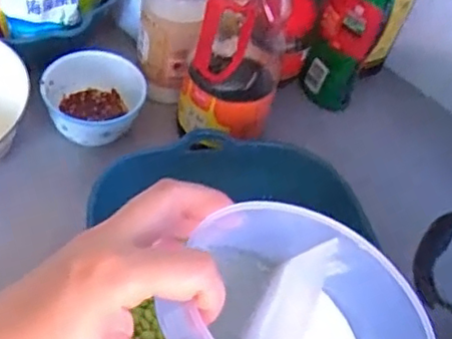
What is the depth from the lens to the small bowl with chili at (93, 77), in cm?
70.4
